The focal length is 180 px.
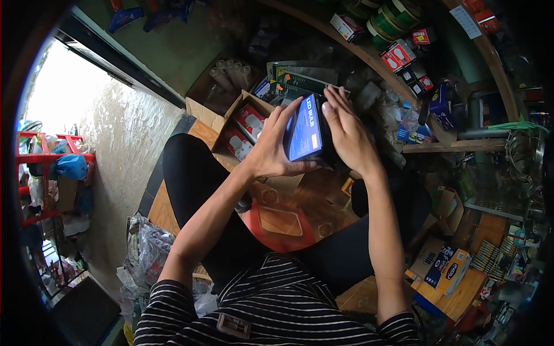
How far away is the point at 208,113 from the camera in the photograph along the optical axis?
2.241 feet

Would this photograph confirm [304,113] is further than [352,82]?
No

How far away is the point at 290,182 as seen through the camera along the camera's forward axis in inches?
28.25

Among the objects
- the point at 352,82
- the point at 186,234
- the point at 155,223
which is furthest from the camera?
the point at 155,223

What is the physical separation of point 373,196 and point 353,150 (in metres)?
0.08

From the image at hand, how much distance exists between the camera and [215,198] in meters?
0.32

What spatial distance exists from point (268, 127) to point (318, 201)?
0.75 meters

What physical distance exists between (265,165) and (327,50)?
54.1cm

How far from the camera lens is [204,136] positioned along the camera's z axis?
87.7 centimetres

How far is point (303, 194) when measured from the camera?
997mm

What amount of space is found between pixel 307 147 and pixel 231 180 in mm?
153

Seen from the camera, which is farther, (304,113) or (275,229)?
(275,229)

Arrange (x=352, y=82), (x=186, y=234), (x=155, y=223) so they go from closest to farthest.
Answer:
1. (x=186, y=234)
2. (x=352, y=82)
3. (x=155, y=223)

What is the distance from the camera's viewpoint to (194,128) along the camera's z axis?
85.9 cm

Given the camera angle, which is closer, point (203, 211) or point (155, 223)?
point (203, 211)

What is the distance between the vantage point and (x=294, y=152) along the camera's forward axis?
0.31 meters

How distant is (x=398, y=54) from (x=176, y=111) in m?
1.14

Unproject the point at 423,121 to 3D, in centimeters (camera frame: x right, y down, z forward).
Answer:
(44.5, -18.5, 43.0)

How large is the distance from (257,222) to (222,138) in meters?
0.34

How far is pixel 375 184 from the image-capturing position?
0.25m

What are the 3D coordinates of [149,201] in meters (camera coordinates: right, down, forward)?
(-0.848, 0.147, 0.853)

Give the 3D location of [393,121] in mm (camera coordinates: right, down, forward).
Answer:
(538, -281, 746)

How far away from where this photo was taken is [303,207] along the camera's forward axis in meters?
1.00
